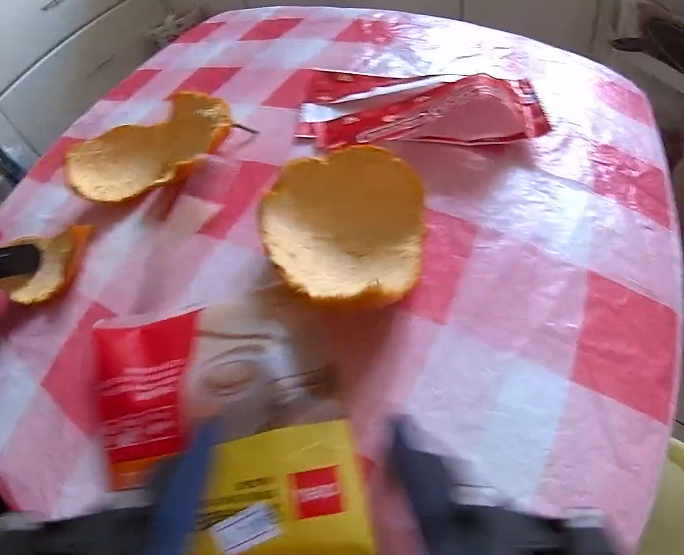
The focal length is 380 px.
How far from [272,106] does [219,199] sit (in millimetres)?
91

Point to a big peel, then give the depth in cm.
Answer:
[142, 164], 21.0 cm

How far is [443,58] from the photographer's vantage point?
0.26m

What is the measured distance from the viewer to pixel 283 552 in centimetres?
8.6

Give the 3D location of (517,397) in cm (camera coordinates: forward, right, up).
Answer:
(12.5, 6.6, -4.2)

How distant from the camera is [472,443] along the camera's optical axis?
0.12 m

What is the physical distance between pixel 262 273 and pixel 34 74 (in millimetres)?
1308

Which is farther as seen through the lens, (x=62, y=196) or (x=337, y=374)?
(x=62, y=196)

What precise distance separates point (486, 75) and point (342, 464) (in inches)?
8.61

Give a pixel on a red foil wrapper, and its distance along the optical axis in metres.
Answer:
[425,108], 0.199 metres

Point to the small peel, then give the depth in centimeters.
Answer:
(46,268), 17.8 centimeters

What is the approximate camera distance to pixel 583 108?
0.714ft

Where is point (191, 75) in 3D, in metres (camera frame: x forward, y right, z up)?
(0.297, -0.131, 0.193)

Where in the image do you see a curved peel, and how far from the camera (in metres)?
(345, 228), 0.158 metres

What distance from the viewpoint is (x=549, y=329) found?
0.453ft

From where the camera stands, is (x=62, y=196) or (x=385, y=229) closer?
(x=385, y=229)

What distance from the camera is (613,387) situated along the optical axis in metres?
0.12

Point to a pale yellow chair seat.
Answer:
(678, 524)

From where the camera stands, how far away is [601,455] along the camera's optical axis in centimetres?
10.7

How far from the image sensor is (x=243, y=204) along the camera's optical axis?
194 mm

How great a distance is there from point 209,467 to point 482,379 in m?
0.10

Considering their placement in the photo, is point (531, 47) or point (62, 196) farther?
point (531, 47)
